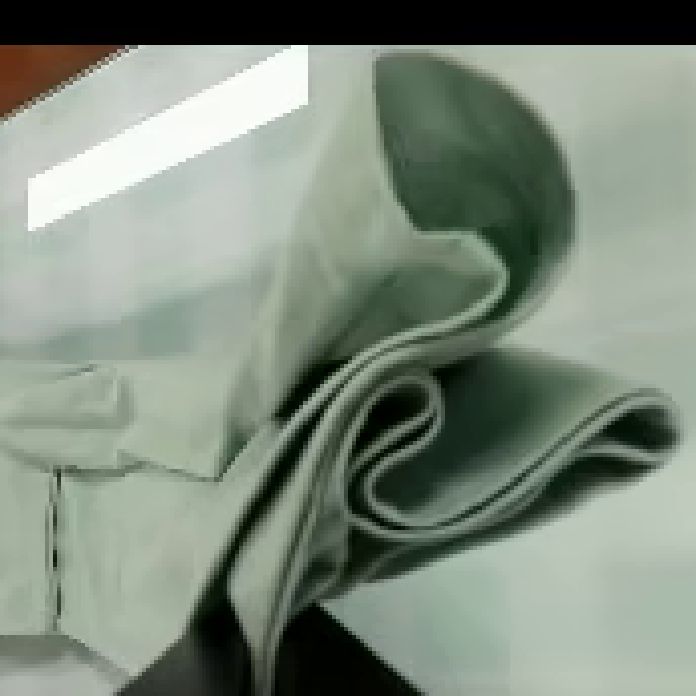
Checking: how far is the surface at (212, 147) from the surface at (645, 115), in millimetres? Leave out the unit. 210
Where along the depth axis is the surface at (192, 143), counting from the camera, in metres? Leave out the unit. 0.477
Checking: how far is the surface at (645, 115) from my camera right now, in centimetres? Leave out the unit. 34.6
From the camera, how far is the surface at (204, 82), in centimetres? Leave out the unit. 47.7
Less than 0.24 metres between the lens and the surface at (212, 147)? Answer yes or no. No.
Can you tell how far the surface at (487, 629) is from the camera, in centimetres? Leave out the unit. 34.5
